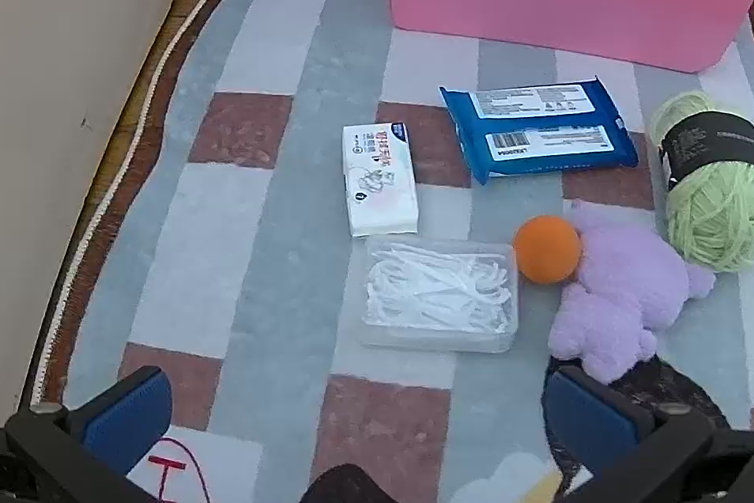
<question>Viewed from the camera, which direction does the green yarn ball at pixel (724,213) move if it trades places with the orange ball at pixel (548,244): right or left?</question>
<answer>left</answer>
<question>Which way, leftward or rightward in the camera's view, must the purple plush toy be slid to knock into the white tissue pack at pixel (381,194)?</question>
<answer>leftward</answer>
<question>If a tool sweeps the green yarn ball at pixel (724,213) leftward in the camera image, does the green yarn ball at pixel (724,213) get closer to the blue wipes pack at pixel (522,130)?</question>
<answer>yes</answer>
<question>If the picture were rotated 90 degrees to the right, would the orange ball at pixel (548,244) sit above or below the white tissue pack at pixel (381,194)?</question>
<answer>below</answer>
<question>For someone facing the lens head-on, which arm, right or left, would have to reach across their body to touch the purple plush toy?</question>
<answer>right</answer>
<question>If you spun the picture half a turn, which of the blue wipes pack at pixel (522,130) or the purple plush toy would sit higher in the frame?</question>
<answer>the purple plush toy</answer>
